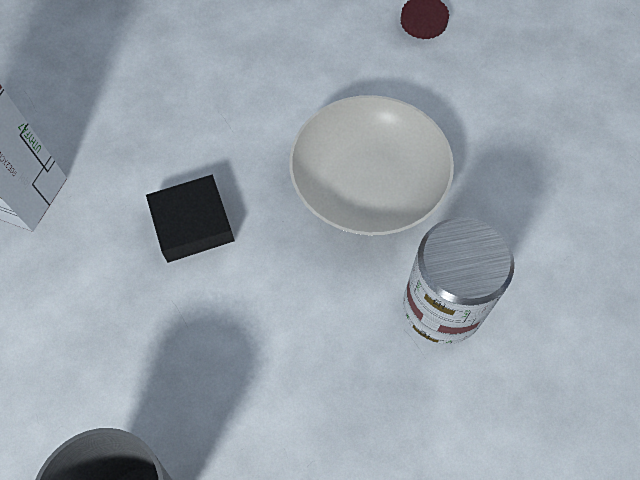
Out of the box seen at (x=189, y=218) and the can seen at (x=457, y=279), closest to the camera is the can.
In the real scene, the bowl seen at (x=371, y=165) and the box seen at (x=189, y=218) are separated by 190 mm, point to point.
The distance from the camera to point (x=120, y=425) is 542 mm.
